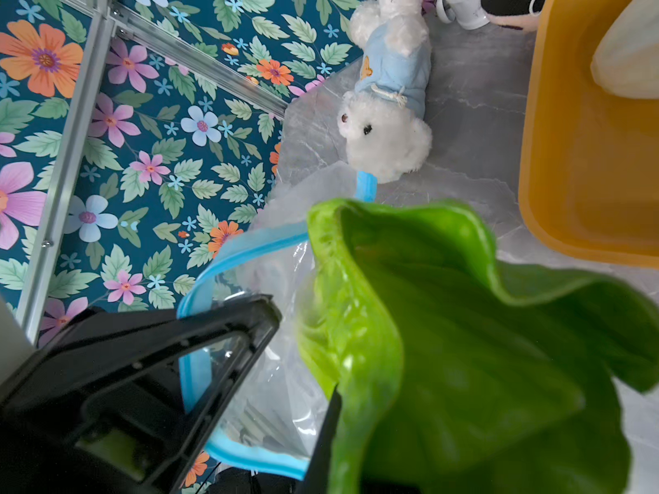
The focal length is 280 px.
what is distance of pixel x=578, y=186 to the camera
24.3 centimeters
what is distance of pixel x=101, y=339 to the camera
10.9 centimeters
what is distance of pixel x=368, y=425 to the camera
6.9 centimeters
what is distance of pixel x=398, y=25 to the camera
28.3 centimeters
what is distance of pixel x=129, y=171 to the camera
63.4 centimeters
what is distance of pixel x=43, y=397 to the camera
9.3 centimeters
